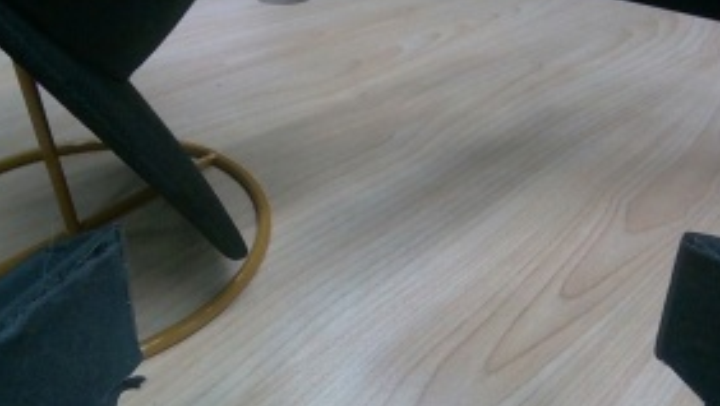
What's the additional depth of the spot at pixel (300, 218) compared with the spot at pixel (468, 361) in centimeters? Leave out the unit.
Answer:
6.4
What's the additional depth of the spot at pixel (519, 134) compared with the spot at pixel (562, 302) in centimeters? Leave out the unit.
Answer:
11.3
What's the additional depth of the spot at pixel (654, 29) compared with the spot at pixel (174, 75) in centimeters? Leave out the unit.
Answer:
11.2
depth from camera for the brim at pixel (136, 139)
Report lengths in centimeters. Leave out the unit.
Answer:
14.0
